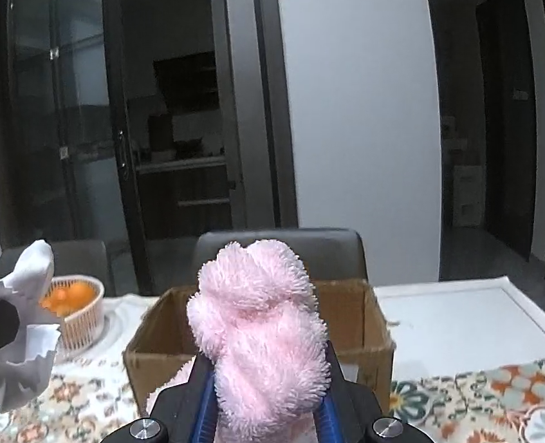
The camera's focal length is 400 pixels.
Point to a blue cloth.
Not in view.
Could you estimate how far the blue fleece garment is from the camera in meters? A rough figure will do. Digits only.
Not in frame.
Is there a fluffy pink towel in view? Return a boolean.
True
